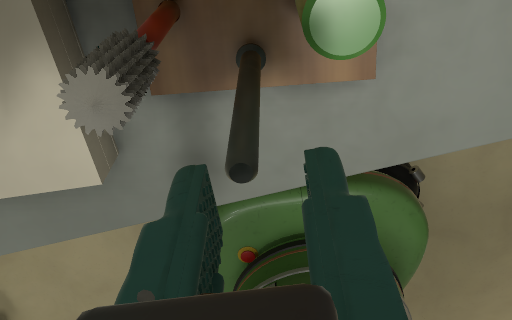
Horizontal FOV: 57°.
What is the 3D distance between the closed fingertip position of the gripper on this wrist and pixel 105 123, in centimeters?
5.7

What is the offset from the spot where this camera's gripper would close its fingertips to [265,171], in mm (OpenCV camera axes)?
(5, -2, 189)

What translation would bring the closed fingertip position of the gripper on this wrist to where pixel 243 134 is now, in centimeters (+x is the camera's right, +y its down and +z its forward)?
(-0.7, -2.0, 2.2)

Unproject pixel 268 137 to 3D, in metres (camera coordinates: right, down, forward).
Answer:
(0.009, -0.016, 0.333)

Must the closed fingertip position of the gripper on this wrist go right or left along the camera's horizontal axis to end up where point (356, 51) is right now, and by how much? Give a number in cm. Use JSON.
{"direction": "right", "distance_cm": 4.2}

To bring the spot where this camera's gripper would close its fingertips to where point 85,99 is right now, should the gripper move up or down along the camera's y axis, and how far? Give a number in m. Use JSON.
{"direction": "up", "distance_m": 0.030}

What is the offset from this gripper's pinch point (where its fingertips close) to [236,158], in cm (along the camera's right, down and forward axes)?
(-0.9, -1.1, 0.8)

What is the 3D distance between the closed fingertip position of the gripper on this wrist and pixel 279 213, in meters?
0.875

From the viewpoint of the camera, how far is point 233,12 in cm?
27.4

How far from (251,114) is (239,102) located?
1.4cm

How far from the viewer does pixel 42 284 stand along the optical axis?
4.890 feet

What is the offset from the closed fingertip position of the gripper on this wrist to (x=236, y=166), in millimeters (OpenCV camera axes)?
(-9, -8, 8)

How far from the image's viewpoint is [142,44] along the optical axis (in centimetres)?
19.1

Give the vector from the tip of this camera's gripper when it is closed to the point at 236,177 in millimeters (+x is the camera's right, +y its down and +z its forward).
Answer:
(-9, -4, 10)

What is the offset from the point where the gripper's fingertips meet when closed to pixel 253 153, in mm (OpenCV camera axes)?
(-3, -13, 13)

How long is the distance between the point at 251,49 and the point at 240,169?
130 millimetres

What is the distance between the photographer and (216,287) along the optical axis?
13.5cm

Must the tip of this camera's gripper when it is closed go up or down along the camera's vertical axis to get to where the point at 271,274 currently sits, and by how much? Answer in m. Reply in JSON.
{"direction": "down", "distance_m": 0.224}

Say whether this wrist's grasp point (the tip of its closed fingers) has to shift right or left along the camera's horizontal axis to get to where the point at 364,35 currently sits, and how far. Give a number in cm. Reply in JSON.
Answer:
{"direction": "right", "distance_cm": 4.5}
